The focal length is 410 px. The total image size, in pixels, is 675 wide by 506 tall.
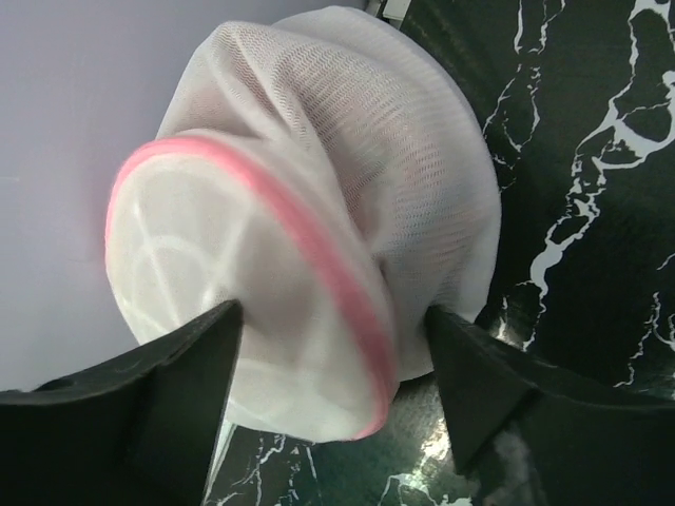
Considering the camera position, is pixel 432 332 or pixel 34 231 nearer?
pixel 432 332

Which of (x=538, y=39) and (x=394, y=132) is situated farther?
(x=538, y=39)

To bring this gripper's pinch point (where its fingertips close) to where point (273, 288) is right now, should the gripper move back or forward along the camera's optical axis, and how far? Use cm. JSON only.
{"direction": "back", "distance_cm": 2.5}

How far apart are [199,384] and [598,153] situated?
165mm

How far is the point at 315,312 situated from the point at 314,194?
34 mm

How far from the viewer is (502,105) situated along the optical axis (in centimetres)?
18.1

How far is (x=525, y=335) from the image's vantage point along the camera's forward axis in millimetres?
174

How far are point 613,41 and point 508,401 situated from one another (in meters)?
0.157

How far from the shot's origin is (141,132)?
7.79 inches

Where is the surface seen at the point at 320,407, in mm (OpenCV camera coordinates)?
(-7, 52, 141)

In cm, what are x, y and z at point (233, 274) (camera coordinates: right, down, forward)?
(-3.4, 0.6, 13.1)

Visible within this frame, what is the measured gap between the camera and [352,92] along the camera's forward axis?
0.394 feet

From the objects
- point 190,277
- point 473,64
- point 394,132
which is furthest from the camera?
point 473,64

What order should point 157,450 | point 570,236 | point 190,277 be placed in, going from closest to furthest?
1. point 157,450
2. point 190,277
3. point 570,236

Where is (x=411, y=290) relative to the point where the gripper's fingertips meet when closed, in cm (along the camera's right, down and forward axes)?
(2.5, -0.9, -2.1)

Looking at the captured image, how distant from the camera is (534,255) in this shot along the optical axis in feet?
0.567

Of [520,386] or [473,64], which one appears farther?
[473,64]

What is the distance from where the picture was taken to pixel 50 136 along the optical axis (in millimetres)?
171

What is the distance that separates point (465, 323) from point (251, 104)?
0.301 feet

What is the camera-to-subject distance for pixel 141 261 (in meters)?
0.159

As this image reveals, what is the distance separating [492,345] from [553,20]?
0.147 m

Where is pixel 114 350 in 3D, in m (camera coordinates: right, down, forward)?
(-0.136, 0.057, 0.248)

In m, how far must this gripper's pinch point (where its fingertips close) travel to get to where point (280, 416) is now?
0.047

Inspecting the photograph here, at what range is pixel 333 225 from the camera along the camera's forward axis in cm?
11.1

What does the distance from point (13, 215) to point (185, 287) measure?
9.3 cm

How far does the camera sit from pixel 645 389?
150 millimetres

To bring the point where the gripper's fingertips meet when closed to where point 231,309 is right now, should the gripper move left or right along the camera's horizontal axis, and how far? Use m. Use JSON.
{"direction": "left", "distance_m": 0.033}
